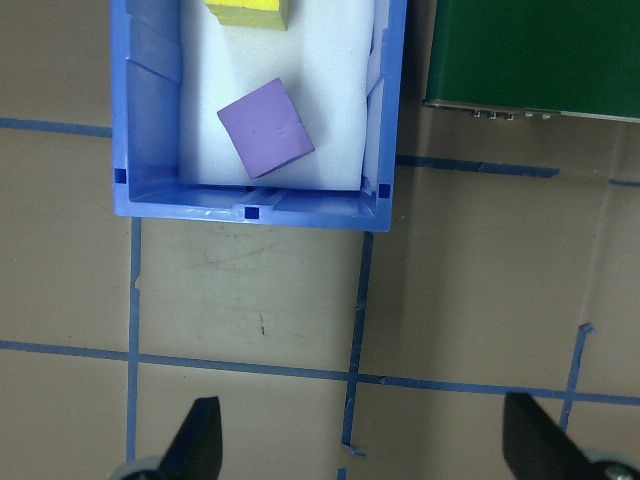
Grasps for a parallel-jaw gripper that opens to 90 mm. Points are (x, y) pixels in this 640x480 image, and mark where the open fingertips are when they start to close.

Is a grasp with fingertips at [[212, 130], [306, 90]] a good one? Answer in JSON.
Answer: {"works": true}

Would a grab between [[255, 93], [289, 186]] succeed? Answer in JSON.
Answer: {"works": false, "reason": "blocked"}

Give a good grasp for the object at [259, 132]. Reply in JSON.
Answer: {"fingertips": [[228, 152], [311, 110]]}

